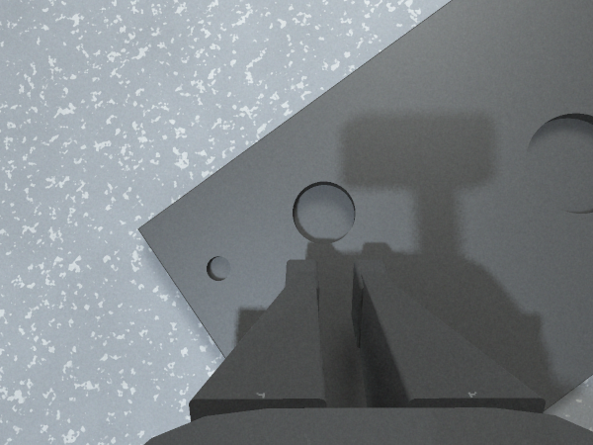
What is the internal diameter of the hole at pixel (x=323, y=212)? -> 0.9 in.
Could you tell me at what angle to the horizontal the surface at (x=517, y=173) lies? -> 0°.
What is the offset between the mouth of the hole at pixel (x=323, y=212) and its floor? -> 0.3 in.
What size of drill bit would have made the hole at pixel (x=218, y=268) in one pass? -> 0.3 in.
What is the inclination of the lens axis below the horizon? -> 84°.
